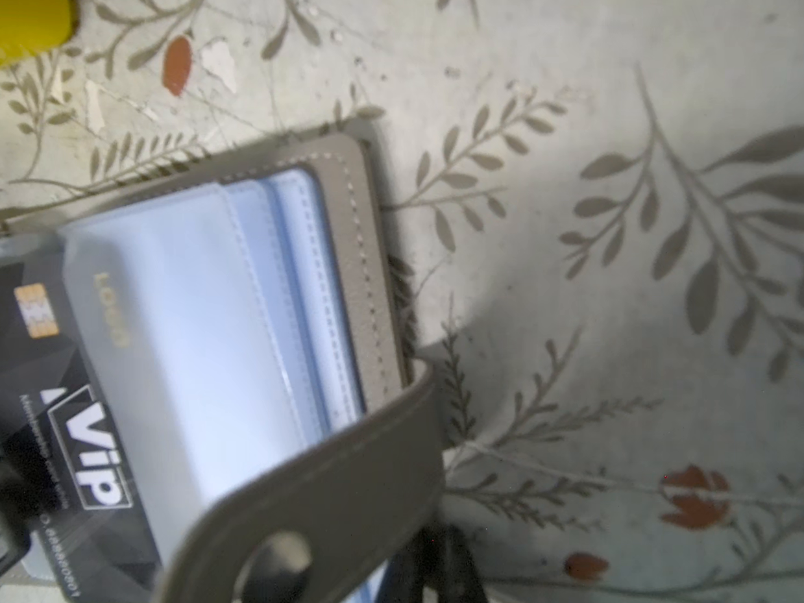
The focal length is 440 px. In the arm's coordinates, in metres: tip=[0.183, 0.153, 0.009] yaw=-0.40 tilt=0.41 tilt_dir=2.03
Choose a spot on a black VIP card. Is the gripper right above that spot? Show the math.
Black VIP card: pixel (11, 315)
Where the gripper would land: (433, 542)
Offset right in the image ≈ -0.097 m
Offset up in the image ≈ 0.046 m
Image right, in the arm's axes = (cos(yaw), sin(yaw)) = (cos(-0.40), sin(-0.40)) = (0.921, -0.389)
Image up, in the arm's axes = (-sin(yaw), cos(yaw)) = (0.389, 0.921)
Move = offset right × image right + offset up × image up = -0.097 × (0.921, -0.389) + 0.046 × (0.389, 0.921) = (-0.071, 0.080) m
Target = tip + move = (0.183, 0.153) + (-0.071, 0.080) = (0.112, 0.233) m
Distance to move = √((-0.071)² + 0.080²) = 0.107 m
Lined up (within 0.02 m)? 0.107 ≥ 0.02, so no
